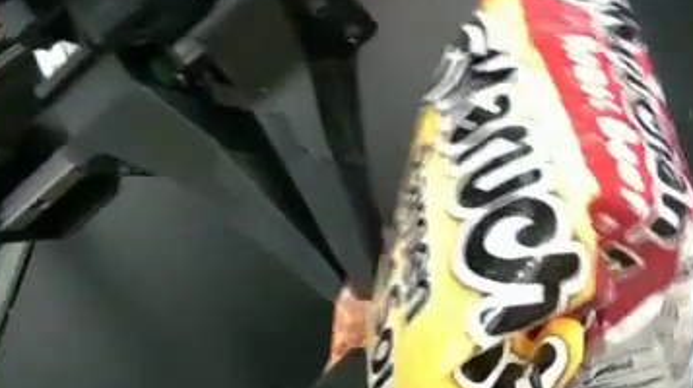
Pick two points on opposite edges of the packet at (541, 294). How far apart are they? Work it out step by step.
Physical span ≈ 4.0 cm
Opposite edges: (385, 255), (652, 323)
Span in pixels = √((652 - 385)² + (323 - 255)²) = 276 px
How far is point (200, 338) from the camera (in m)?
0.222
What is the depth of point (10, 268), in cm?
33.2
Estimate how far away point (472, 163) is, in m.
0.089
